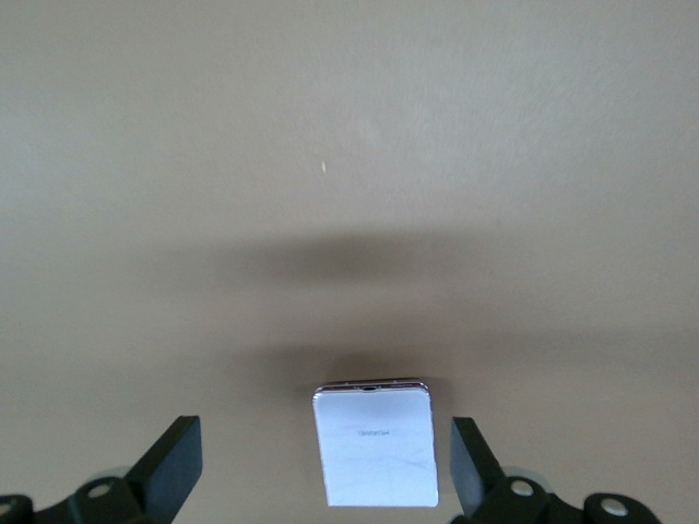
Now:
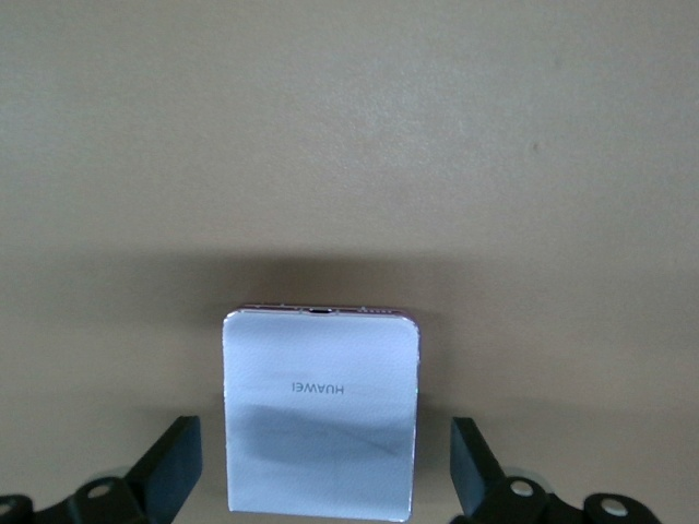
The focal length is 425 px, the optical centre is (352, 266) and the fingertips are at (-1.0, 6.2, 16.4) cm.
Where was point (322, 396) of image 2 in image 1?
[376, 437]
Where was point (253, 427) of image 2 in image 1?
[338, 457]
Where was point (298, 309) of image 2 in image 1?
[356, 387]
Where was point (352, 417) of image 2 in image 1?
[396, 448]
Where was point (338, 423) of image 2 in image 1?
[388, 452]
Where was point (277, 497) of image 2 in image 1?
[357, 496]
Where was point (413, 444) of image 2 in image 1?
[434, 460]
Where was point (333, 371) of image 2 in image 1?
[381, 423]
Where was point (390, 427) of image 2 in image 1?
[419, 452]
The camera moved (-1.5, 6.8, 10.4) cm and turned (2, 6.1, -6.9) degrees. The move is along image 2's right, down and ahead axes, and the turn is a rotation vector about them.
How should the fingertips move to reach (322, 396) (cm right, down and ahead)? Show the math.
Same point in image 1: (376, 437)
Lens distortion: small
Corrected for the turn = (376, 437) rotated by (-2, -6.1, 6.9) degrees = (309, 454)
Parallax in y = 454 - 396 = 58 px
Pixels from centre = 454 - 266 = 188 px
Depth = (focal length × move down - pixels from centre × move ahead) / parallax = (425 × 6.8 - 188 × 10.4) / 58 = (2890 - 1955.2) / 58 = 934.8 / 58 = 16.1 cm
Right of the camera = (x - centre x) × depth / focal length = (322 - 352) × 16.1 / 425 = -1.1 cm
Down from the camera = (y - centre y) × depth / focal length = (396 - 266) × 16.1 / 425 = 4.9 cm
From the fingertips = (right, down, depth) - fingertips = (-1.1, 4.9, 16.1) - (-1.0, 6.2, 16.4) = (-0.1, -1.3, -0.3) cm
Is that point where the fingertips would close? maybe
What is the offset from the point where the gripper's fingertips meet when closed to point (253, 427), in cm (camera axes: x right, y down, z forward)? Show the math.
Same point in image 1: (338, 457)
Lens distortion: small
Corrected for the turn = (338, 457) rotated by (-2, -6.1, 6.9) degrees = (267, 472)
Parallax in y = 472 - 427 = 45 px
Pixels from centre = 472 - 266 = 206 px
Depth = (focal length × move down - pixels from centre × move ahead) / parallax = (425 × 6.8 - 206 × 10.4) / 45 = (2890 - 2142.4) / 45 = 747.6 / 45 = 16.6 cm
Right of the camera = (x - centre x) × depth / focal length = (253 - 352) × 16.6 / 425 = -3.9 cm
Down from the camera = (y - centre y) × depth / focal length = (427 - 266) × 16.6 / 425 = 6.3 cm
From the fingertips = (right, down, depth) - fingertips = (-3.9, 6.3, 16.6) - (-1.0, 6.2, 16.4) = (-2.9, 0.1, 0.2) cm
Is that point where the fingertips would close? maybe
